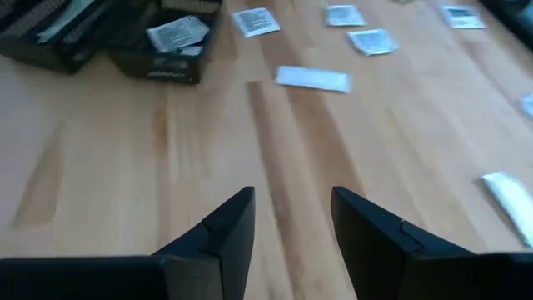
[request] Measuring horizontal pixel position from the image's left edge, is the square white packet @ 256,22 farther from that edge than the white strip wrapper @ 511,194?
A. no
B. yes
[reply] A.
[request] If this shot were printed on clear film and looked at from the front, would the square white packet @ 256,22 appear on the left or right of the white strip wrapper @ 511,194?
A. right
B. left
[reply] B.
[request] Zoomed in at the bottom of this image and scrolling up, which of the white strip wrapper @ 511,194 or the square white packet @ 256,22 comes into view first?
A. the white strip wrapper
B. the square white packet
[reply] A.
